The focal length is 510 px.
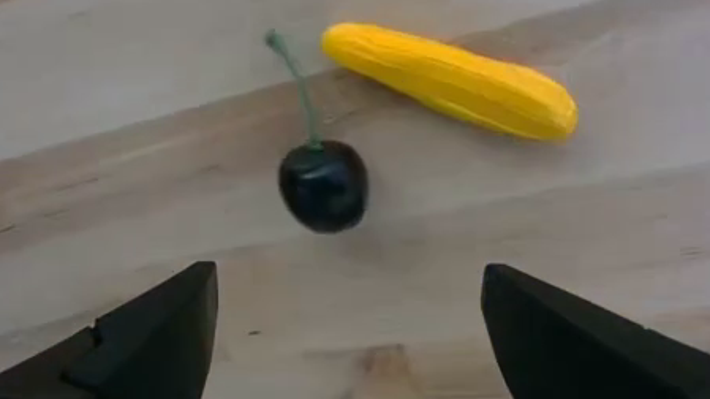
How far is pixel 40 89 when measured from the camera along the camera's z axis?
0.176 m

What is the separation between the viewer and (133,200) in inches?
7.33

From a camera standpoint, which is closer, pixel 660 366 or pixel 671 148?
pixel 660 366

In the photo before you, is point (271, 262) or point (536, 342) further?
point (271, 262)

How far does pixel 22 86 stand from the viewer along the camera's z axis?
0.177 meters

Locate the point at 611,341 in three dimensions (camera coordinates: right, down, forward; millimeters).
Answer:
(35, 20, 74)

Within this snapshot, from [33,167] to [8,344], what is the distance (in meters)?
0.088

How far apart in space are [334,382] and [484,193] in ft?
0.321

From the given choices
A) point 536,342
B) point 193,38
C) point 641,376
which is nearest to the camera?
point 641,376

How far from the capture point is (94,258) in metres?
0.199

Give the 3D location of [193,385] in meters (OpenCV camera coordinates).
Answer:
(-0.028, 0.033, 0.088)

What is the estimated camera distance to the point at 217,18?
0.158m

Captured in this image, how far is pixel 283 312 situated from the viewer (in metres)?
0.196

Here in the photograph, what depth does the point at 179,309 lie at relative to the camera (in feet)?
0.262

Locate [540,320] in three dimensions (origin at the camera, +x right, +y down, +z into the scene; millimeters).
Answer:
(30, 20, 87)

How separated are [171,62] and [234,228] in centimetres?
6.2

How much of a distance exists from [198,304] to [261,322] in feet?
0.372

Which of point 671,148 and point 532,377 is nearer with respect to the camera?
point 532,377

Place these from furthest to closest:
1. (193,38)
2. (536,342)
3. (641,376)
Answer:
1. (193,38)
2. (536,342)
3. (641,376)

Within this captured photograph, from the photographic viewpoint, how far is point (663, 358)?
0.229 ft

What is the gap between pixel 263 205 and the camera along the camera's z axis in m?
0.182

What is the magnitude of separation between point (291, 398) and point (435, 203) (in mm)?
104

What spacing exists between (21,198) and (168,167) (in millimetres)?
69
